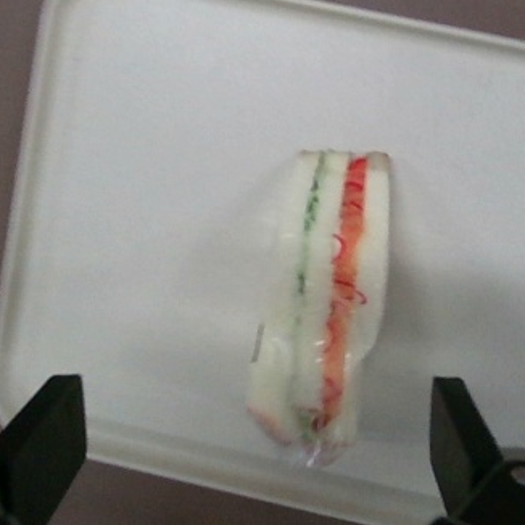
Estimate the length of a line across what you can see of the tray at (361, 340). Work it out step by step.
True span ~ 27.1 cm
Edge pixels: (328, 514), (424, 24)
Span in pixels = sqrt((424 - 328)**2 + (514 - 24)**2) = 499 px
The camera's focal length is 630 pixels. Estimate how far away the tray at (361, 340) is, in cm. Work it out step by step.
Depth = focal length * true span / span in pixels = 630 * 27.1 / 499 = 34.2 cm
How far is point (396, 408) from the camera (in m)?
0.339
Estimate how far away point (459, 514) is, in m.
0.094
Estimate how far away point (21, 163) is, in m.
0.342
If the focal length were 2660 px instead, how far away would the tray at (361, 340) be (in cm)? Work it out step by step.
Depth = focal length * true span / span in pixels = 2660 * 27.1 / 499 = 144.5 cm
